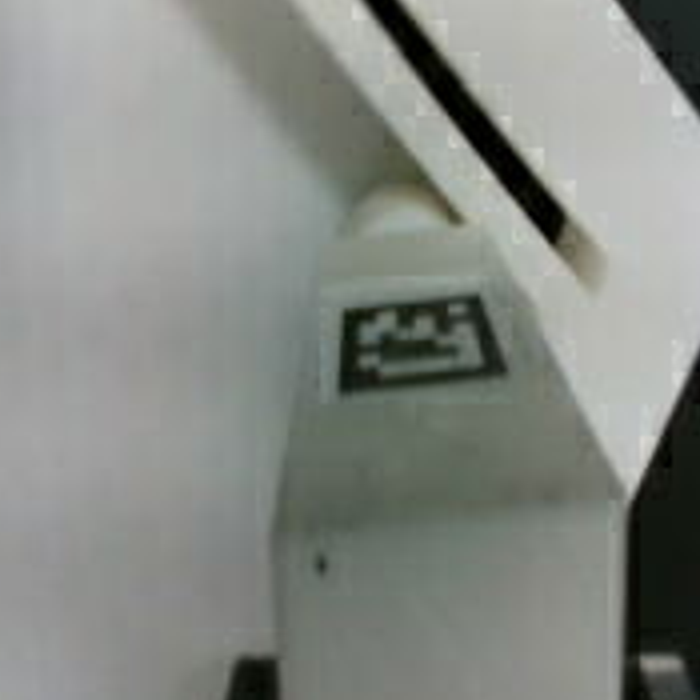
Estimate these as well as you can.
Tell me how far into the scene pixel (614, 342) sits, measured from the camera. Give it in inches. About 4.5 in
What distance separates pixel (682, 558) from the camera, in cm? About 15.1 cm
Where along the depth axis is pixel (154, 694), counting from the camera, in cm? About 15.9 cm
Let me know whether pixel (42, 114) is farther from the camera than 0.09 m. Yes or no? Yes
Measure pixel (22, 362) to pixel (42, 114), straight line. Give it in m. About 0.032 m
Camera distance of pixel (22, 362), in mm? About 147 mm
